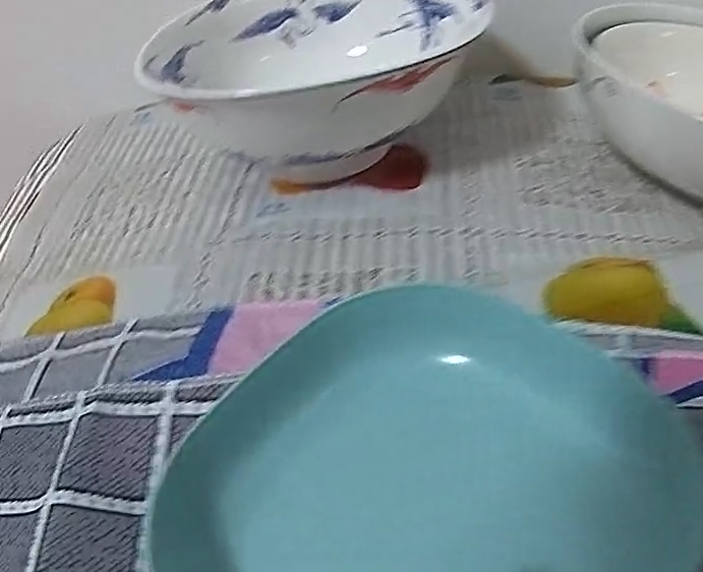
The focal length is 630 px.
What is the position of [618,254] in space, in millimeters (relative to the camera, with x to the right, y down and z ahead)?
(121, -18, 273)

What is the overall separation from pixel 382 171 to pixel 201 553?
0.737ft

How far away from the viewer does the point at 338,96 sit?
0.258 m

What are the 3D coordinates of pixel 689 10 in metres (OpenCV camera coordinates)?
(0.207, -0.206, 0.358)

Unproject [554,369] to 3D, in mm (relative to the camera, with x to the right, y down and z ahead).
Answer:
(63, 25, 187)

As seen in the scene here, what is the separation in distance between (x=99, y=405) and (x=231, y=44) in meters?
0.237

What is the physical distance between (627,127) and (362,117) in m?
0.125

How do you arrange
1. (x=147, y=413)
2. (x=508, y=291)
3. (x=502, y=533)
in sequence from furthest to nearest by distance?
1. (x=508, y=291)
2. (x=147, y=413)
3. (x=502, y=533)

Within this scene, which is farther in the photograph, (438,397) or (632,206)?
(632,206)

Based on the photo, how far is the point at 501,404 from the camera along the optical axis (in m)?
0.197

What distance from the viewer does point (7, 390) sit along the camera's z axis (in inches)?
10.17

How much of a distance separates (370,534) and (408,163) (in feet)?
0.718

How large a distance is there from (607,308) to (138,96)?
0.366 m

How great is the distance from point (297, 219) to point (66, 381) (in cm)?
13.3

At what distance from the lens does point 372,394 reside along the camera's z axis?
0.210m

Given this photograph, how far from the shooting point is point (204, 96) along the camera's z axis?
257 mm

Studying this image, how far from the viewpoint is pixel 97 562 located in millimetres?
187

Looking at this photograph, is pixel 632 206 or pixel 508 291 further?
pixel 632 206

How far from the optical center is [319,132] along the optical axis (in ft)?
0.916

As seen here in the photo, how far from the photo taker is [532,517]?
0.172m

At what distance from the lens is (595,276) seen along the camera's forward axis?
25.5 cm

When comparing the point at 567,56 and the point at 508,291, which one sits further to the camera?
the point at 567,56

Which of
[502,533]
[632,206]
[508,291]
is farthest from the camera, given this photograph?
[632,206]
